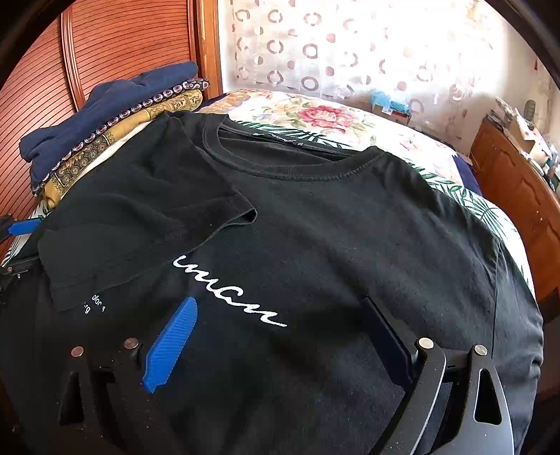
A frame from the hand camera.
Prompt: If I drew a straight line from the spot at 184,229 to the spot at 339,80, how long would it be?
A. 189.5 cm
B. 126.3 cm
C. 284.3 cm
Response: A

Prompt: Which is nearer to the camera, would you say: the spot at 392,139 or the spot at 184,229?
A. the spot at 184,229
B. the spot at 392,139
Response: A

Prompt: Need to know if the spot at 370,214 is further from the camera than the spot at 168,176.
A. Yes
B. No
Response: B

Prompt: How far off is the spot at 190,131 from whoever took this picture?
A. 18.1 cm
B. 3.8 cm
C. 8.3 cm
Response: A

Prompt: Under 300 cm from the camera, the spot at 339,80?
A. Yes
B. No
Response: A

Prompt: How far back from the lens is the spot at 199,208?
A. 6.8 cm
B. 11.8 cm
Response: B

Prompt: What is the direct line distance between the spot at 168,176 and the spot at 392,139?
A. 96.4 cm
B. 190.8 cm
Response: A

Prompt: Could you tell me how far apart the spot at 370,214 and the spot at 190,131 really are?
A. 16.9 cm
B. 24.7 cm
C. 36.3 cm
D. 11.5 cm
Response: A

